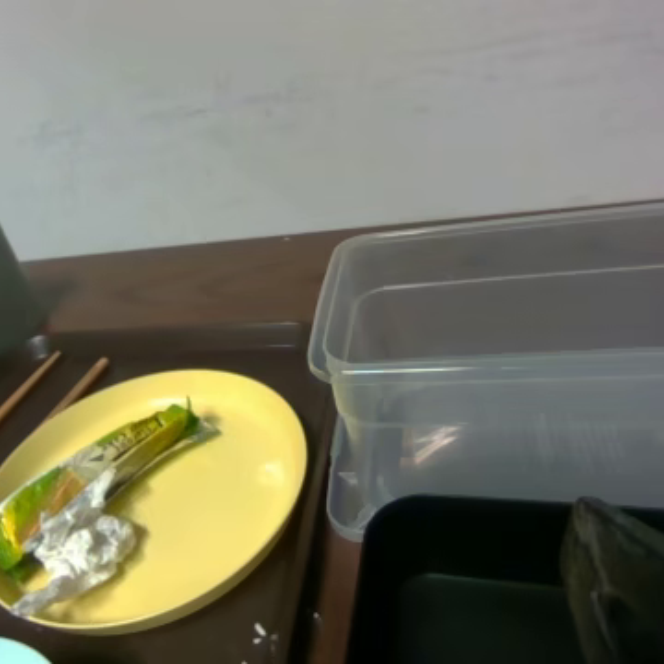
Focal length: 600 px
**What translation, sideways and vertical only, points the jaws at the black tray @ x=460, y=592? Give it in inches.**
right 3.3, then down 5.4

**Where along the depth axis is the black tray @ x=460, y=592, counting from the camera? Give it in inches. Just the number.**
10.0

